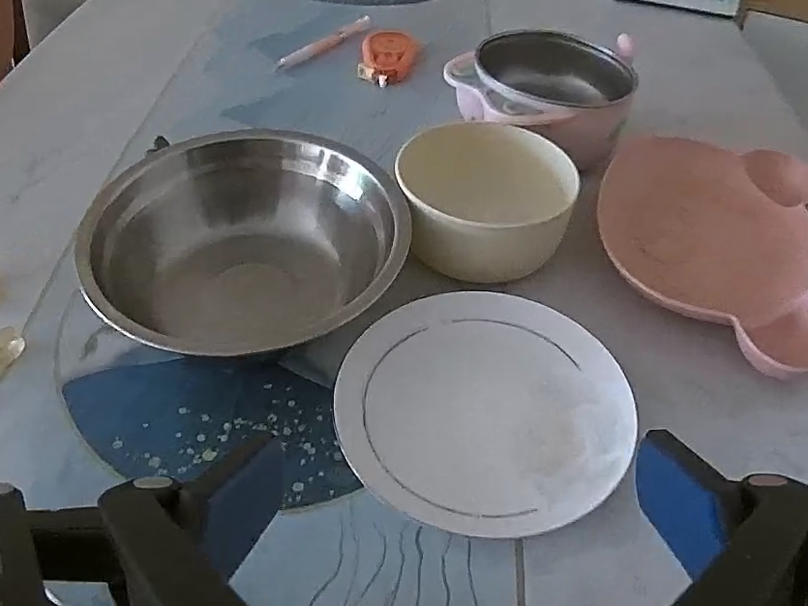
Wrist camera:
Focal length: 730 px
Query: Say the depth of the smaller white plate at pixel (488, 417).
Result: Approx. 0.383 meters
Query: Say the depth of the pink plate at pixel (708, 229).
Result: Approx. 0.519 meters
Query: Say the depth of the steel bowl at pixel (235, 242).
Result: Approx. 0.464 meters
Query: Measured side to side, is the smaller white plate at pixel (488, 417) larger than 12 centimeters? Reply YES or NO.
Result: YES
